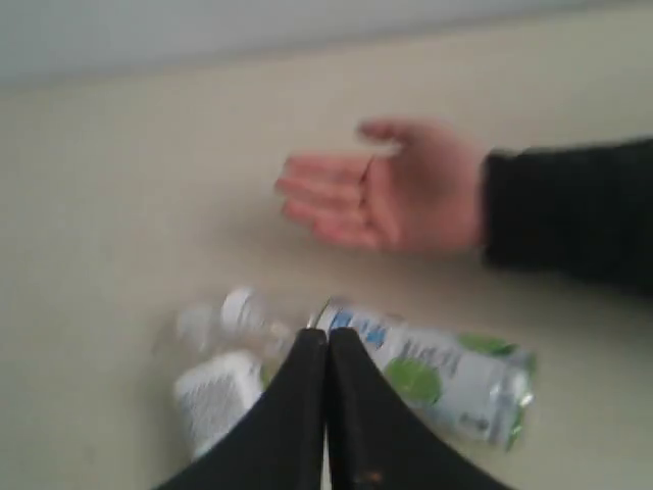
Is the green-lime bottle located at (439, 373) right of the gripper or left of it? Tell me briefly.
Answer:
The green-lime bottle located at (439, 373)? right.
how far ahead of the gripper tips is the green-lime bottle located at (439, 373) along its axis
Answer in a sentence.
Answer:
I'd say 175 millimeters.
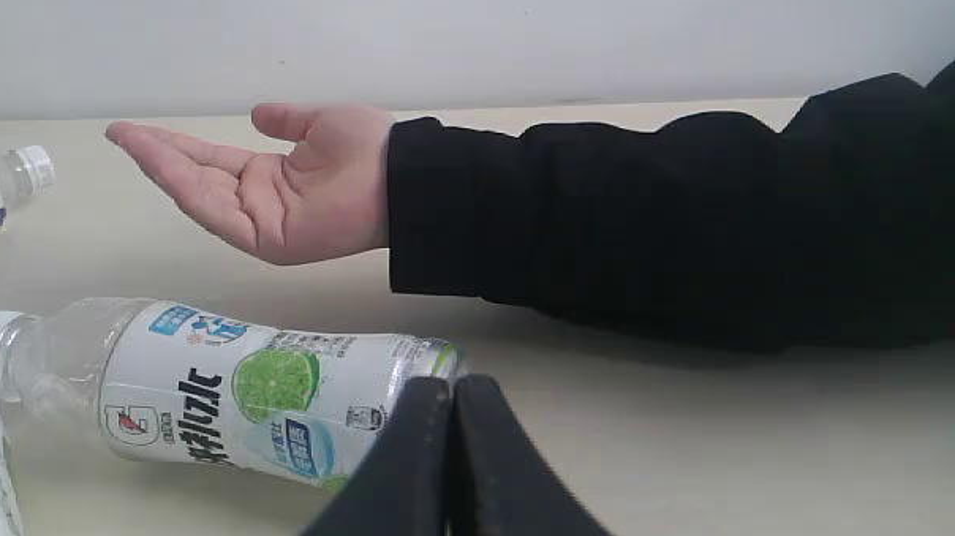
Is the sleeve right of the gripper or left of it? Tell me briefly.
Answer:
The sleeve? right.
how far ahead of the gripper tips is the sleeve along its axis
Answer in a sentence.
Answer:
I'd say 218 millimeters.
